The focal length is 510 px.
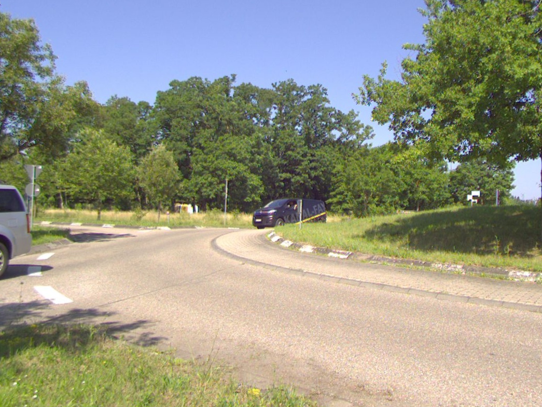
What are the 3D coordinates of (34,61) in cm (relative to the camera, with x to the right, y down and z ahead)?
(-753, -434, 1640)

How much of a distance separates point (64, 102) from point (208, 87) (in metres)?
57.3

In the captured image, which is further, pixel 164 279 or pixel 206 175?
pixel 206 175

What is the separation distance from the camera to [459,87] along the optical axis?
11.8 meters

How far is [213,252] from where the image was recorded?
45.8ft

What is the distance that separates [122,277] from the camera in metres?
9.52

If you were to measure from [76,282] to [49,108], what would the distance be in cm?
895

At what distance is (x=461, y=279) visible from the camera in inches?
348

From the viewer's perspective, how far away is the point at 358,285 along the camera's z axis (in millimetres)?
8629

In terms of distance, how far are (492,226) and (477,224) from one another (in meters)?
0.82

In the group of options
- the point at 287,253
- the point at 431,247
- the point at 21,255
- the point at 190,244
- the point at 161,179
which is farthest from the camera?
the point at 161,179

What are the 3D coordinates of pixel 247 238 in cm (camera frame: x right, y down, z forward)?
(-76, 108, 1674)

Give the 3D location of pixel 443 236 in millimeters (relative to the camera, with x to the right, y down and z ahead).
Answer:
(4661, 866, 13689)

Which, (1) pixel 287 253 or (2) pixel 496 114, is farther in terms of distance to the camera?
(1) pixel 287 253

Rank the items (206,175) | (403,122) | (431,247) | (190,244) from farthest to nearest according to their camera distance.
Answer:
(206,175)
(190,244)
(403,122)
(431,247)

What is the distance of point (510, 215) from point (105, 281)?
38.0 ft

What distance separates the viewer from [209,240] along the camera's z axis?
55.0 feet

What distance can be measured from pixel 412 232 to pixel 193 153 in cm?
5006

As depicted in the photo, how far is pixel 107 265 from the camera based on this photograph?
11.1 m

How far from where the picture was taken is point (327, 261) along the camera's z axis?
11.2 m

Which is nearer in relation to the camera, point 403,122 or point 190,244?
point 403,122

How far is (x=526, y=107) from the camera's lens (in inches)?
388

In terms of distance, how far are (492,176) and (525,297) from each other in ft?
251
